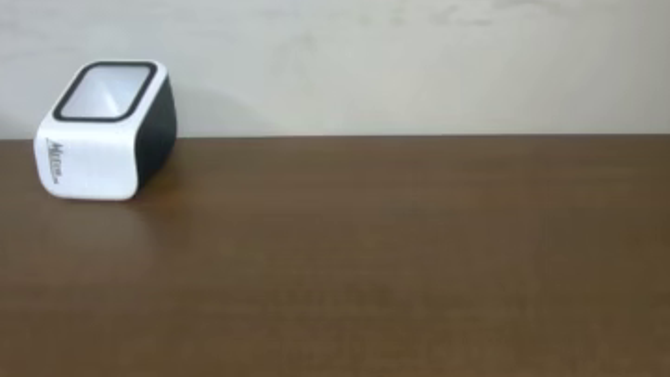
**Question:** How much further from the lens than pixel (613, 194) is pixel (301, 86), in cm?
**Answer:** About 12.9 cm

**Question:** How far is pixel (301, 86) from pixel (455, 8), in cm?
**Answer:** About 17.5 cm

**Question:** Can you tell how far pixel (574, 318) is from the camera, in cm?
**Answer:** About 37.0 cm

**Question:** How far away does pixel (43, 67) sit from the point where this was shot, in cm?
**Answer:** About 65.7 cm

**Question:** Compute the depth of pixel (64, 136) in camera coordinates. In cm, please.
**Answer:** About 51.9 cm

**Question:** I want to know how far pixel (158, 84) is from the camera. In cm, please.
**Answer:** About 57.7 cm

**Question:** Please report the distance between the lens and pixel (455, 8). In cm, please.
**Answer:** About 58.2 cm

